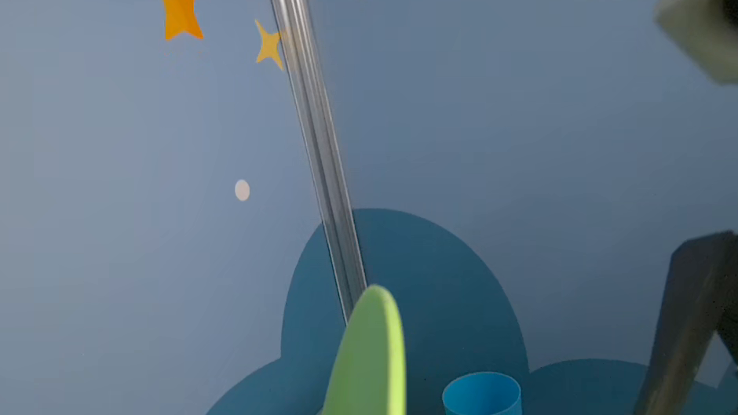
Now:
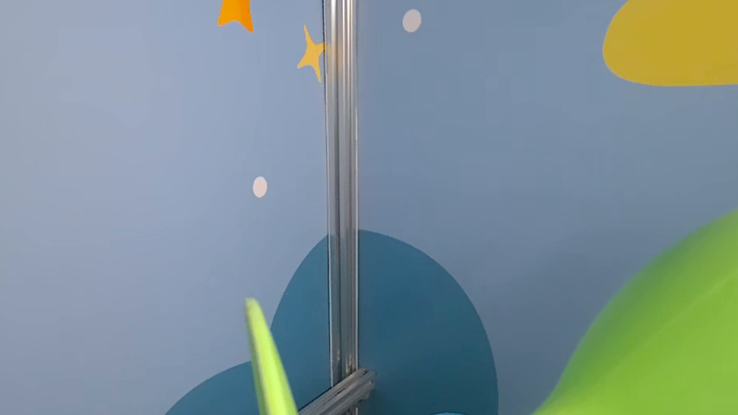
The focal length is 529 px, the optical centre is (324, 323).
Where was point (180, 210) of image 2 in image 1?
[167, 232]
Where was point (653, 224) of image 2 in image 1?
[649, 132]
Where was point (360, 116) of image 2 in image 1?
[331, 96]
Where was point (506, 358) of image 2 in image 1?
[525, 305]
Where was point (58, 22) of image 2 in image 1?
[4, 77]
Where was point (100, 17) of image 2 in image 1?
[45, 62]
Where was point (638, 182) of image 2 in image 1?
[625, 92]
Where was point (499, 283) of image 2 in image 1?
[503, 230]
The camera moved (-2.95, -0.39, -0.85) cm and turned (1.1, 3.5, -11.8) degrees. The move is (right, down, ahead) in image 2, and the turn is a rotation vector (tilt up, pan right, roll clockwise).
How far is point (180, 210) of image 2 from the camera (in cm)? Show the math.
Same point in image 1: (167, 232)
Lens distortion: small, but non-square pixels can throw off triangulation
Depth ~ 58.9 cm
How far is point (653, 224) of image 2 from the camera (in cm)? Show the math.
Same point in image 1: (649, 132)
Lens distortion: small, but non-square pixels can throw off triangulation
Depth ~ 59.1 cm
